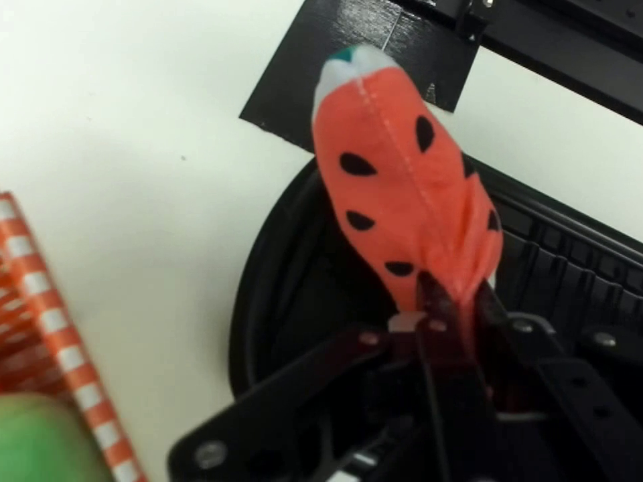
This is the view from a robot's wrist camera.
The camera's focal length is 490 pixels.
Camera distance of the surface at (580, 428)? 8.2 cm.
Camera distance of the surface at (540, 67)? 31.9 cm.
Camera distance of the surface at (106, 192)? 23.8 cm.
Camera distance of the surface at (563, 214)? 23.0 cm.
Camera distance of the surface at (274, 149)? 25.2 cm.
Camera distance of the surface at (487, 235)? 16.0 cm.
